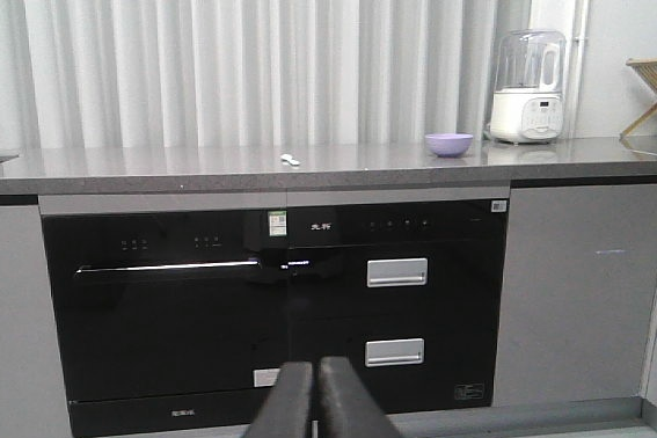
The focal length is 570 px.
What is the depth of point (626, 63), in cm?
199.7
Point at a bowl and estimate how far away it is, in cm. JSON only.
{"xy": [444, 144], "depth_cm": 155.7}
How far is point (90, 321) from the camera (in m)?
1.437
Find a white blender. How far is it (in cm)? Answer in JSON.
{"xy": [526, 104], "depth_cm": 181.4}
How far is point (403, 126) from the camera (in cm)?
203.6
